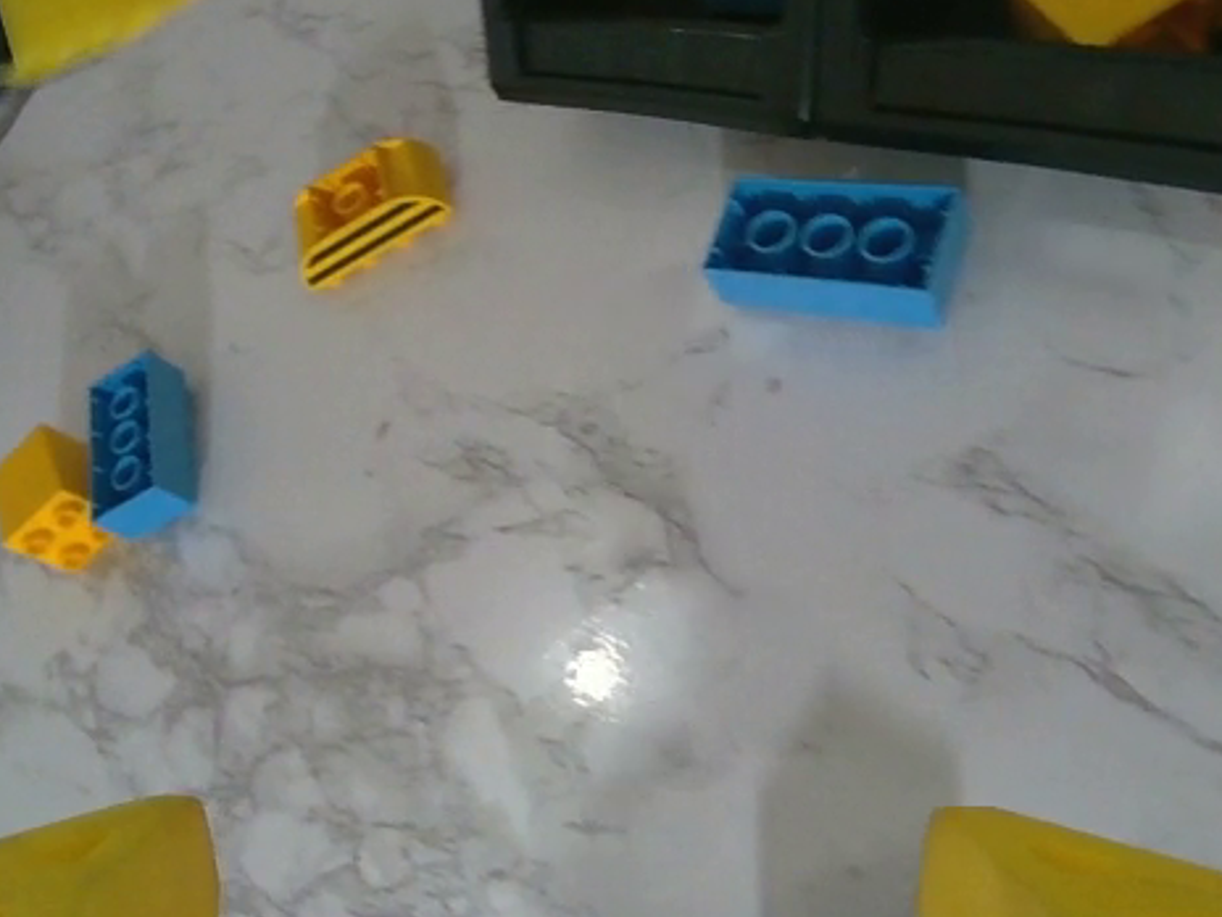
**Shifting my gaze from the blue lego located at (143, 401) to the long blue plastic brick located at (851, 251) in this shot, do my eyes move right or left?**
right

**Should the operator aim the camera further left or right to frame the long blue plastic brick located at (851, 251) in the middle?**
right

